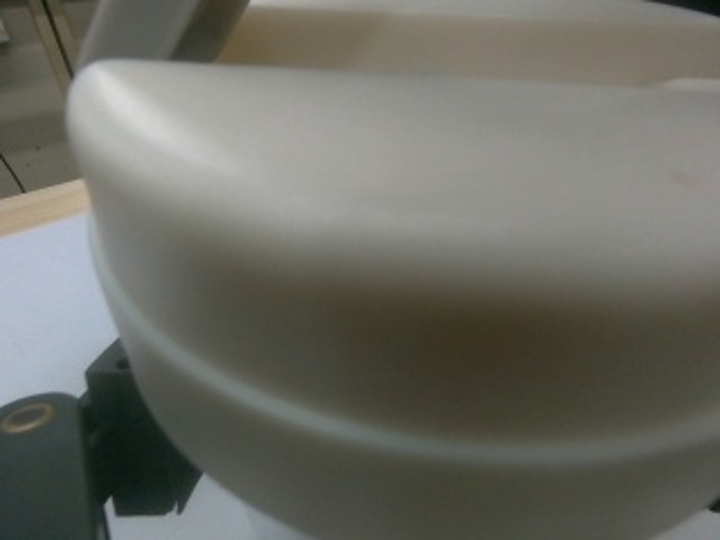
### Need depth of the point at <30, 156> from the camera. Measure in cm. A rough figure will do.
116 centimeters.

### Need depth of the point at <75, 311> from the camera. Measure in cm. A rough figure will do.
20 centimeters.

### Need depth of the point at <104, 304> from the camera. Measure in cm. A rough figure will do.
20 centimeters.

### Need depth of the point at <52, 79> from the camera. Measure in cm. A rough figure will do.
113 centimeters.

### Need depth of the point at <66, 165> from the camera. Measure in cm. A rough figure will do.
123 centimeters.

### Need depth of the point at <86, 282> from the camera. Measure in cm. A rough figure will do.
21 centimeters.

### Say the depth of the point at <48, 172>. Measure in cm. A rough figure will do.
121 centimeters.

### What distance separates the point at <48, 172> from the point at <30, 156>? Measure in cm. A rough figure will do.
5 centimeters.

